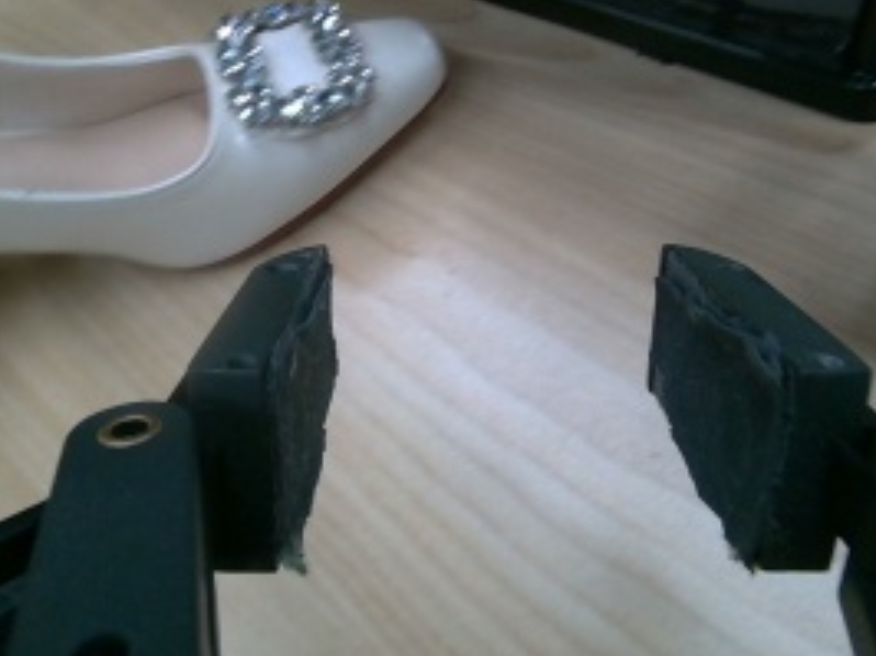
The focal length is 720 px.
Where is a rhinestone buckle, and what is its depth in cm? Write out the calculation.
Location: (271, 107)
Endpoints: (229, 82), (360, 47)
Size in the image = √((360 − 229)² + (82 − 47)²) = 136 px
True size ≈ 4.1 cm
Depth = focal length × true size / size in the image = 720 × 4.1 / 136 = 21.7 cm
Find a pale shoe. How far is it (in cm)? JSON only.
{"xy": [153, 156], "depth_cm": 23.3}
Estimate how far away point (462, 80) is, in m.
0.247
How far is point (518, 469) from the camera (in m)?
0.174
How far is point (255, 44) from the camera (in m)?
0.215
